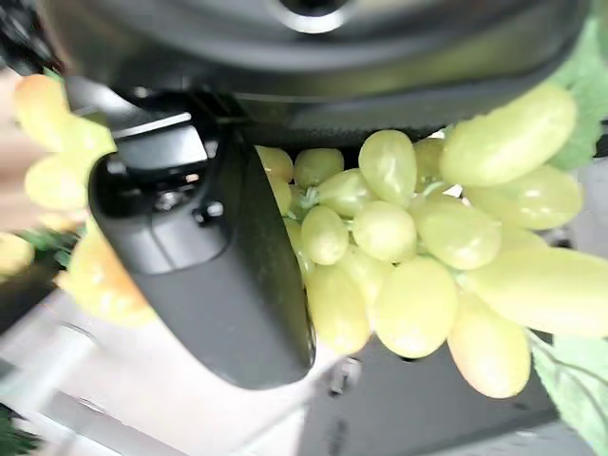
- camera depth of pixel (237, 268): 6.5 cm
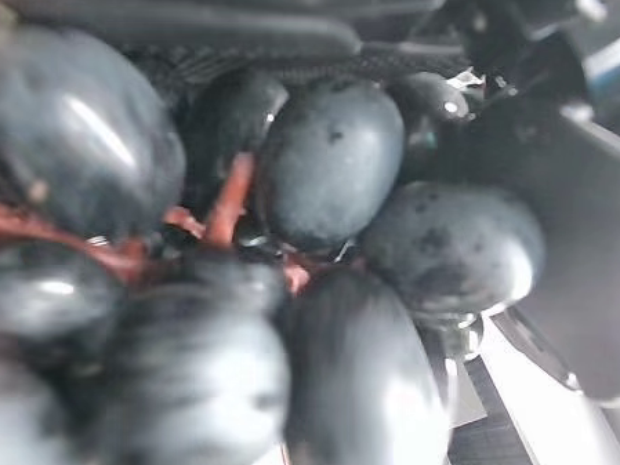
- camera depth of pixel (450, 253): 6.5 cm
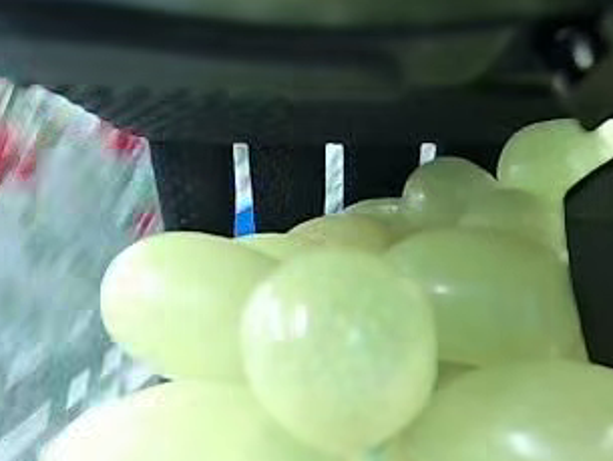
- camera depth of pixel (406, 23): 5.7 cm
